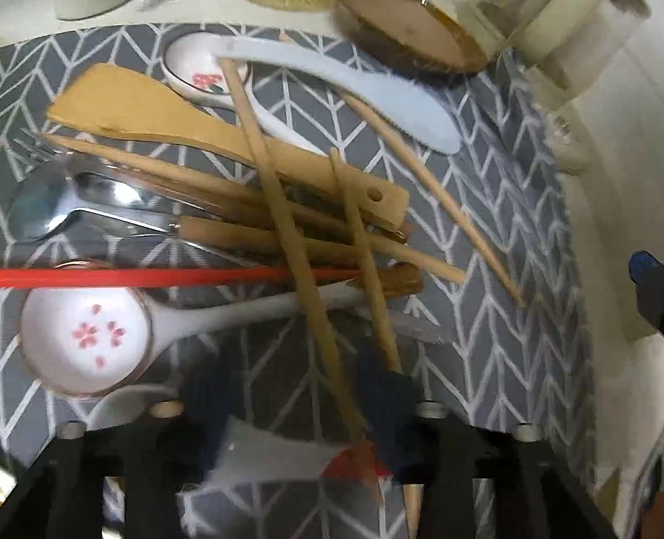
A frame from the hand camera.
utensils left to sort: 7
depth of the red chopstick at x=84, y=276
Report lengths in cm. Roughly is fine. Just the number.
9
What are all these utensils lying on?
A grey cloth with a white chevron pattern
Would you say the point at x=354, y=85 or point x=226, y=389 is farther from the camera?
point at x=354, y=85
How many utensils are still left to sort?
7 utensils
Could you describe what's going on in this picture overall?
A jumble of kitchen utensils is spread out, including spoons, chopsticks and a wooden spatula, some lying across each other. A few dishes and containers sit along the top edge, and dark gripper fingers reach in from the bottom.
Estimate, in the real 3D scene, the distance from the flowered ceramic spoon at x=84, y=334 to the red chopstick at x=84, y=276. Report lengths in cm. Roughly is fine. Just the number.
2
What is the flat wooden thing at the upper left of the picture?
A wooden spatula
Tell me the distance from the viewpoint to the grey herringbone mat at x=489, y=355. Report lengths in cm. Roughly is fine. Just the number.
16
